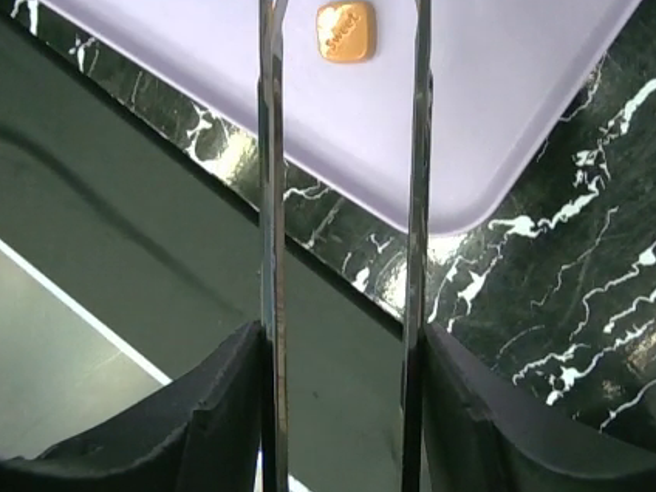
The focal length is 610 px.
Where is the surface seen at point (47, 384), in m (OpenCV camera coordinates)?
(-0.189, 0.093, 0.410)

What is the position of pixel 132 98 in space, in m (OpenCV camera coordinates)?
(-0.104, -0.079, 0.328)

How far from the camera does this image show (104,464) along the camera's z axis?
6.6cm

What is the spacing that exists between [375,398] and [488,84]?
0.573 ft

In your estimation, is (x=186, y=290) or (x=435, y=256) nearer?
(x=435, y=256)

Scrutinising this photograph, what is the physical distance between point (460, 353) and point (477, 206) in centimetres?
17.1

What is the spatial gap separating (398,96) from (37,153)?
21.5 cm

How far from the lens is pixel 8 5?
33.6 cm

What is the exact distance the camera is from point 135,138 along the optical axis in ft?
1.093

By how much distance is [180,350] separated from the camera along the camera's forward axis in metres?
0.364

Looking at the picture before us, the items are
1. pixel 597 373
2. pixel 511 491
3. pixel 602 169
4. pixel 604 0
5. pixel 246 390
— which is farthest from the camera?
pixel 597 373

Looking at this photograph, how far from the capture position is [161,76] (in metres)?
0.301

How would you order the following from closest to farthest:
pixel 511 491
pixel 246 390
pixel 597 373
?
pixel 511 491
pixel 246 390
pixel 597 373

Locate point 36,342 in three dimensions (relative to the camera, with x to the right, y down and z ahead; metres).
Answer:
(-0.192, 0.064, 0.402)

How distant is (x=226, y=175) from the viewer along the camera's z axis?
0.324 m

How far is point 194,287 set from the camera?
34.9 centimetres

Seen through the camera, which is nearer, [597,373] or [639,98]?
[639,98]

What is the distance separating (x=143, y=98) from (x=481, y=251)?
19.4 cm

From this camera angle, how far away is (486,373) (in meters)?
0.105

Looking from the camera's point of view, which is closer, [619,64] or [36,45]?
[619,64]

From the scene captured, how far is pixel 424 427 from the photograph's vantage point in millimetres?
133

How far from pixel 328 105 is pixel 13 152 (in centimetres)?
19.8

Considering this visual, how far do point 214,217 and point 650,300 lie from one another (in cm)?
22.2
